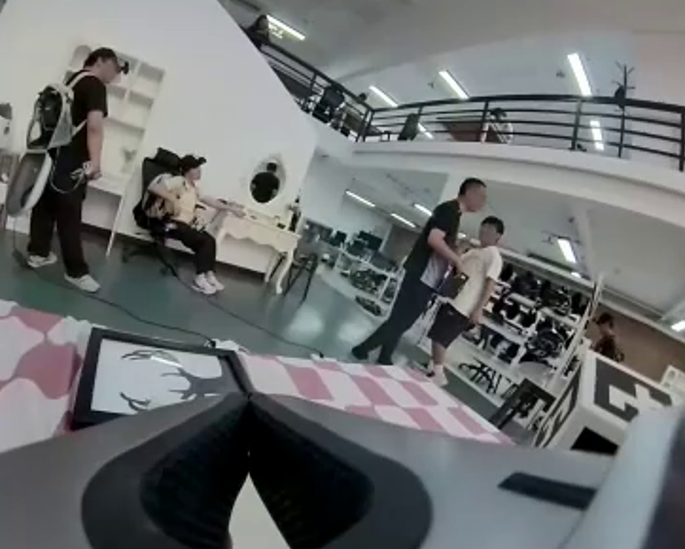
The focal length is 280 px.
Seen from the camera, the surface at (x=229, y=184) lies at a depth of 2.83 m.
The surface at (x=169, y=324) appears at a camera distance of 1.58 m.
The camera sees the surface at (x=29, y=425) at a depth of 0.12 m.
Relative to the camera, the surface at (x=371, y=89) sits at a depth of 5.71 m.
